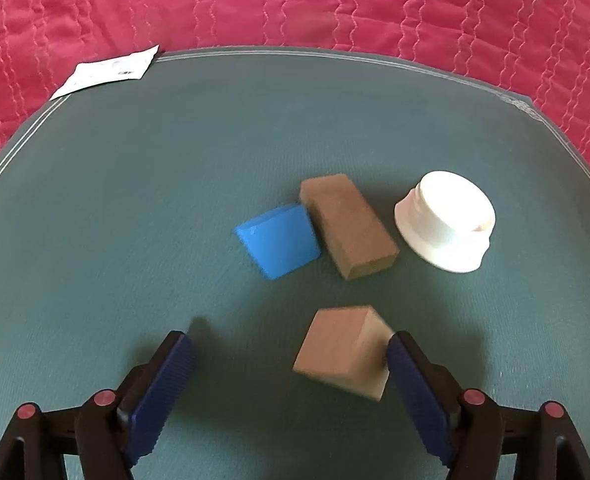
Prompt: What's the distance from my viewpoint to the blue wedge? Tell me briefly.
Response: 13.8 cm, roughly.

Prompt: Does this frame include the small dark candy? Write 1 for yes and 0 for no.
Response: 0

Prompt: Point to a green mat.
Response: column 91, row 226

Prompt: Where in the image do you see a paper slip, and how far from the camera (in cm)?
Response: column 106, row 74, 30.8 cm

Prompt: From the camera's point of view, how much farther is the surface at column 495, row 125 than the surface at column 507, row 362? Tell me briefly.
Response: Close to 16.9 cm.

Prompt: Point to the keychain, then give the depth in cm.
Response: No keychain in view, so I can't say.

